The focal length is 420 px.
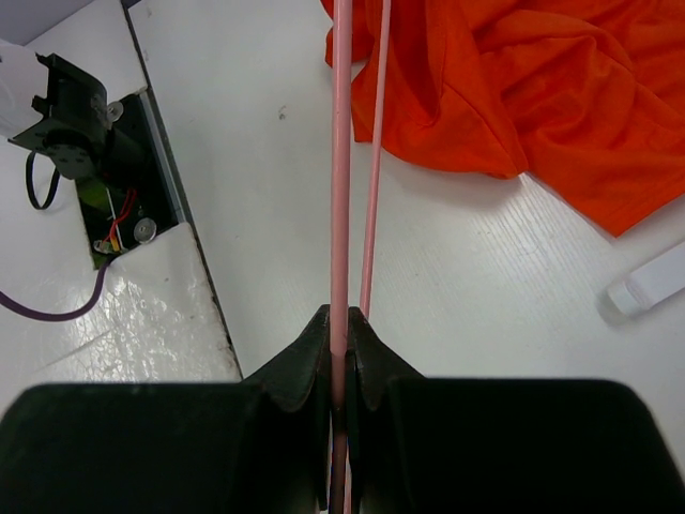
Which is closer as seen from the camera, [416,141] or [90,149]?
[416,141]

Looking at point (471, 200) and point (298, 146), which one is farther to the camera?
point (298, 146)

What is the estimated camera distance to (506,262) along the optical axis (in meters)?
0.371

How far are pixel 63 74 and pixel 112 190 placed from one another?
6.06 inches

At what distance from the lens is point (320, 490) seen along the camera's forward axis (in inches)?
2.62

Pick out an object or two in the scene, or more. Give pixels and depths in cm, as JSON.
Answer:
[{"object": "shirt", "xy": [535, 96], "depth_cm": 37.6}]

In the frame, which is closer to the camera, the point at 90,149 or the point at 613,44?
the point at 613,44

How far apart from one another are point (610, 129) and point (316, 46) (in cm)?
31.5

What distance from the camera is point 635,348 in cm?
33.1

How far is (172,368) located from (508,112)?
0.411m

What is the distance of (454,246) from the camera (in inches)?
15.21

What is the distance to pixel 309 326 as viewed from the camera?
0.393 feet

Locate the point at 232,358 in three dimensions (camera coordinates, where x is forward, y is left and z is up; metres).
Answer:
(0.417, 0.105, -0.102)

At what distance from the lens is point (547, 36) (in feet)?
1.220

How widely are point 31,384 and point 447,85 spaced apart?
535mm

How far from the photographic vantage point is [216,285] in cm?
44.2

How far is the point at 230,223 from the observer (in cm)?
45.5

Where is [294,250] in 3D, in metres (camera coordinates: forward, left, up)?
(0.428, 0.044, 0.005)
